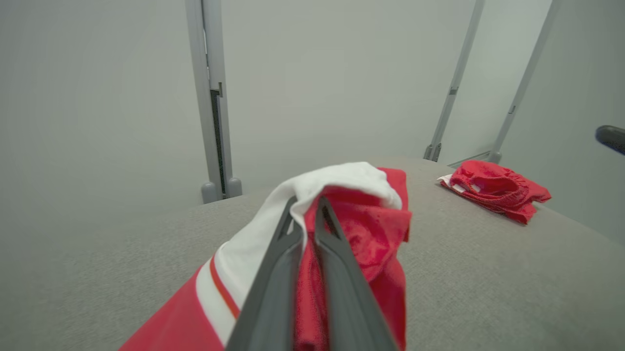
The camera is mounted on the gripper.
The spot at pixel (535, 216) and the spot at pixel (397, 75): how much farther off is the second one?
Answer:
470mm
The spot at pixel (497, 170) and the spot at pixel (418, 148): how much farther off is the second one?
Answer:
711mm
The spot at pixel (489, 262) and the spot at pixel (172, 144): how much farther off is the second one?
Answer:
294mm
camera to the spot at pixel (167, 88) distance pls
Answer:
534mm
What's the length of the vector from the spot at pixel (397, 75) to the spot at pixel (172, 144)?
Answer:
786mm
